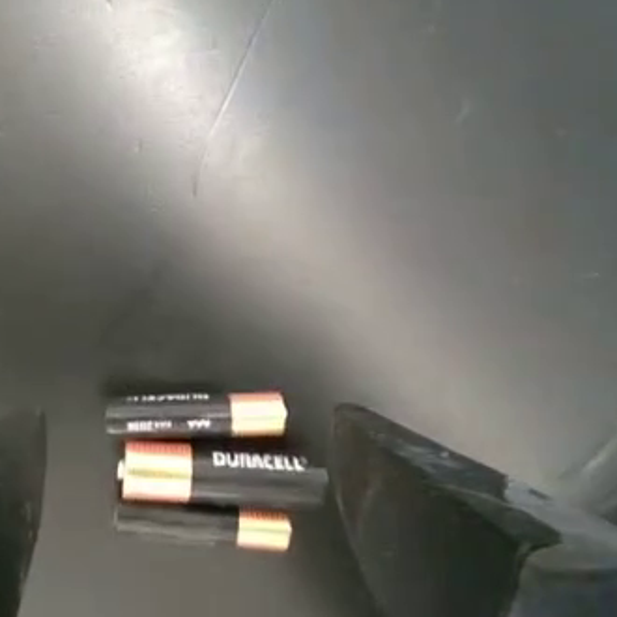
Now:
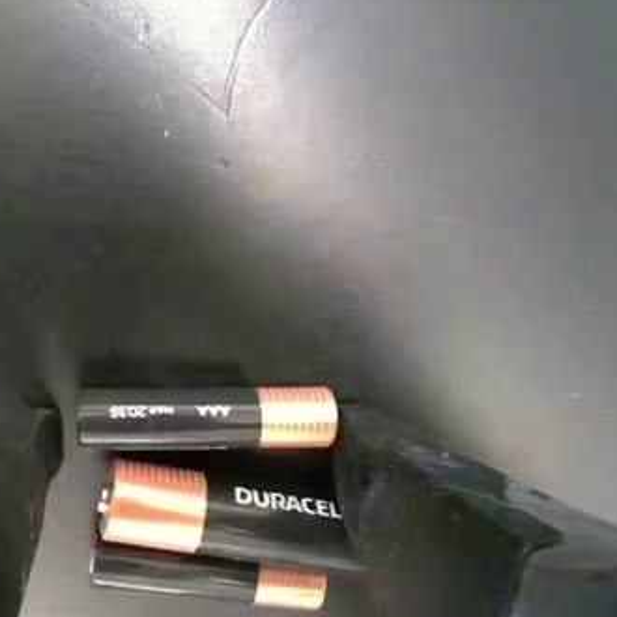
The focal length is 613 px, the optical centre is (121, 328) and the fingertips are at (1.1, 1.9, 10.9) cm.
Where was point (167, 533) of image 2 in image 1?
[167, 489]
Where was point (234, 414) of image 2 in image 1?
[212, 411]
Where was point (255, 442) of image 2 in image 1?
[228, 431]
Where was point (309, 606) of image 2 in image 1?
[280, 545]
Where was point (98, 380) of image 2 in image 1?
[113, 391]
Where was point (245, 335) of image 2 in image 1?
[218, 355]
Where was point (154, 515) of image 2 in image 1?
[157, 477]
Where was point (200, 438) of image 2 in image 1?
[189, 429]
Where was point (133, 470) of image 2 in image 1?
[140, 446]
